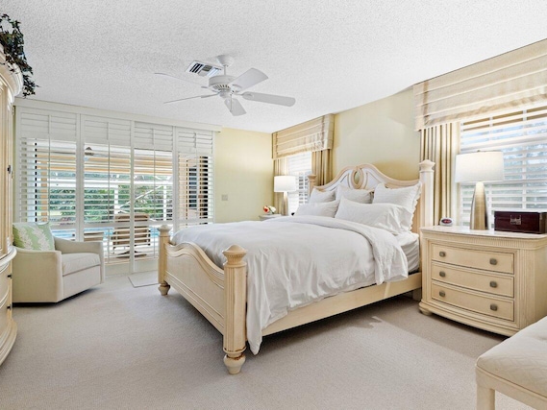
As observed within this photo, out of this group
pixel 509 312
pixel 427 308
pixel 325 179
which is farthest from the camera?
pixel 325 179

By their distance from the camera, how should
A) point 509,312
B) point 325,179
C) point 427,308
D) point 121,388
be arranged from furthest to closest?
point 325,179, point 427,308, point 509,312, point 121,388

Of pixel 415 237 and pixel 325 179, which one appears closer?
pixel 415 237

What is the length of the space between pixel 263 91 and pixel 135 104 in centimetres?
193

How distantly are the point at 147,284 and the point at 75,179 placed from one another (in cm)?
191

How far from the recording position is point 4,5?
7.21ft

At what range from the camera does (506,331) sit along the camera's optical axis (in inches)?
92.9

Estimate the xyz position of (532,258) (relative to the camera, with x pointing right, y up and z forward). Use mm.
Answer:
(1988, -414, 2273)

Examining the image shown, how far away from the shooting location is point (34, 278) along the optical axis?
3408 mm

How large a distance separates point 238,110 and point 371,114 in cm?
197

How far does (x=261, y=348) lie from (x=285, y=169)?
4136 millimetres

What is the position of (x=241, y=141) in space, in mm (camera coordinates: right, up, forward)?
(-611, 1238, 6006)

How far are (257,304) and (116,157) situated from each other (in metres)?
3.86

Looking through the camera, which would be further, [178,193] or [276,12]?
[178,193]

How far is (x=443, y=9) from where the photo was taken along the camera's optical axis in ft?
6.95

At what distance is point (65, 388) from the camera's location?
1.97 m

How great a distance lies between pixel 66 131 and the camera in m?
4.55

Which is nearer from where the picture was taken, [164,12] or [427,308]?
[164,12]

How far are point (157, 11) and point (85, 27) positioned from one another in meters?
0.68

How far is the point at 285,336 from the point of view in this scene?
2617mm

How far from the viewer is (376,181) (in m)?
3.99

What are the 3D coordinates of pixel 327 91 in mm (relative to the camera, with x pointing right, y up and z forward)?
(680, 1423, 3817)

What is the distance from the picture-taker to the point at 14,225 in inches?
144
